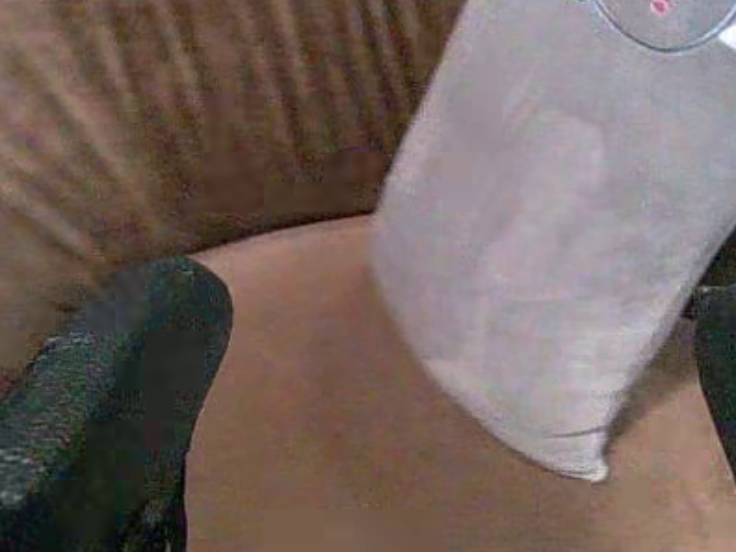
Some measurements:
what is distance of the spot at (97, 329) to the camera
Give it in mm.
79 mm.

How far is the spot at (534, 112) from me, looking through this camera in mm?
429 mm.

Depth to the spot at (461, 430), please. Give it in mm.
547 mm.

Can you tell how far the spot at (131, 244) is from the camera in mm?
698 mm.

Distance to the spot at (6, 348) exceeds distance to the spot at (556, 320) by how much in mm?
159 mm.

